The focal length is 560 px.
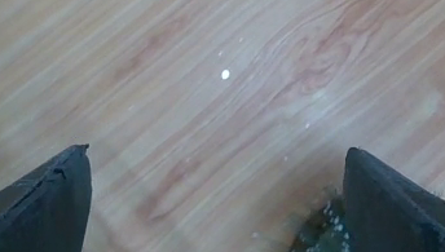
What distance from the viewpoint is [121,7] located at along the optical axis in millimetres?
342

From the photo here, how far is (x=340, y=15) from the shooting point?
368 mm

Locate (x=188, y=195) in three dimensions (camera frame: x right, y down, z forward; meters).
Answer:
(-0.022, 0.044, 0.359)

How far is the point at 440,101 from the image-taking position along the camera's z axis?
38.5 cm

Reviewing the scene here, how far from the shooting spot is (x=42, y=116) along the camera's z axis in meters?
0.339

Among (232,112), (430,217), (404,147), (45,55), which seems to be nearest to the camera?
(430,217)

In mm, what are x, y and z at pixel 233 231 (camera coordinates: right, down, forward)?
(7, 68, 366)

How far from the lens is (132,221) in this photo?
0.354 metres

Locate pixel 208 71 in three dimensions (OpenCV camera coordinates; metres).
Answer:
(-0.009, -0.035, 0.355)

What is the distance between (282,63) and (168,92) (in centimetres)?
7.6

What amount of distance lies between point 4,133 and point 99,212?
0.074 m

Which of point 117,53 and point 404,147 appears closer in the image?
point 117,53

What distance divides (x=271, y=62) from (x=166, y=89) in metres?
0.070

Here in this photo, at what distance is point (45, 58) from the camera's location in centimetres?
33.6

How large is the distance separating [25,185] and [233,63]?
0.838 feet

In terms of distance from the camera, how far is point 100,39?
1.119ft

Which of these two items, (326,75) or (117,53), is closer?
(117,53)

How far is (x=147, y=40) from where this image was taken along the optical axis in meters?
0.346

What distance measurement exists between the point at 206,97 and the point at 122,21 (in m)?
0.071

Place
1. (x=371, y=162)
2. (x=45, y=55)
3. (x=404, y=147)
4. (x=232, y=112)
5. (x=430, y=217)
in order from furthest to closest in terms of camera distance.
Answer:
(x=404, y=147)
(x=232, y=112)
(x=45, y=55)
(x=371, y=162)
(x=430, y=217)

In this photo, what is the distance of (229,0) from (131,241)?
6.45 inches

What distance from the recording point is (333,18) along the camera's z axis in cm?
36.7

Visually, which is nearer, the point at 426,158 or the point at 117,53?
the point at 117,53
